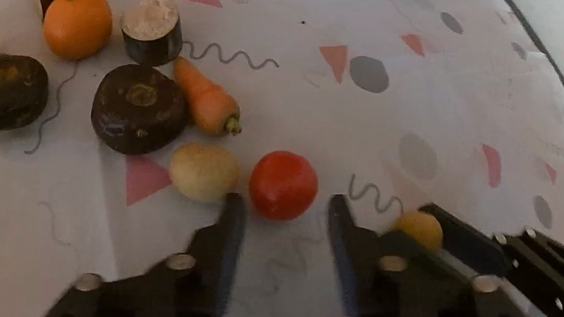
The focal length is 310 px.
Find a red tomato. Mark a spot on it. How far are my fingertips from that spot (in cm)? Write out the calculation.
Where the fingertips would meet: at (283, 200), depth ≈ 13.1 cm
Red tomato: at (282, 179), depth ≈ 12.2 cm
Forward = object depth − fingertip depth = 12.2 − 13.1 = -0.9 cm
Right of the fingertips ≈ 0.0 cm
Down from the fingertips ≈ -1.1 cm
Total distance = √(forward² + right² + down²) = √((-0.9)² + 0.0² + (-1.1)²) = 1.4 cm
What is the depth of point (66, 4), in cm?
12.2
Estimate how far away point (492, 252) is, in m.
0.116
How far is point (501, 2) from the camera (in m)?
0.403
